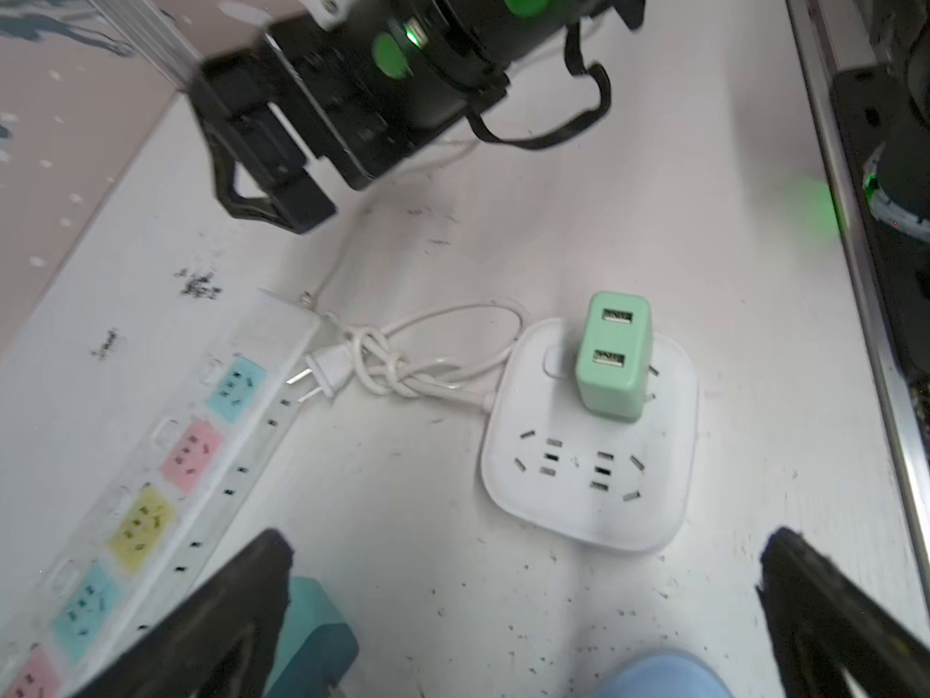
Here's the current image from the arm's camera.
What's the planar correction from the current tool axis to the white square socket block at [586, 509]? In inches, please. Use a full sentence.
To line the gripper up with the white square socket block at [586, 509] in its own frame, it should move 1.2 in right and 3.6 in down.
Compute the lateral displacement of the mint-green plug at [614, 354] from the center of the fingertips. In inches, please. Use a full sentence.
With respect to the gripper tips, the lateral displacement of the mint-green plug at [614, 354] is 1.6 in right.
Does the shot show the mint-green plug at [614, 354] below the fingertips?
No.
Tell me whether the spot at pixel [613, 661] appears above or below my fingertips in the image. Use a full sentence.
The spot at pixel [613, 661] appears below the fingertips in the image.
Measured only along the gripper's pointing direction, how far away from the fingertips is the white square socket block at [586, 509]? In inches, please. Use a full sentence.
The remaining forward travel before the fingers are even with the white square socket block at [586, 509] is 3.3 in.
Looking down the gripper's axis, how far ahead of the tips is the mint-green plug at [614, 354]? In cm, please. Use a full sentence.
Looking down the gripper's axis, the fingertips are behind the mint-green plug at [614, 354] by 9.8 cm.
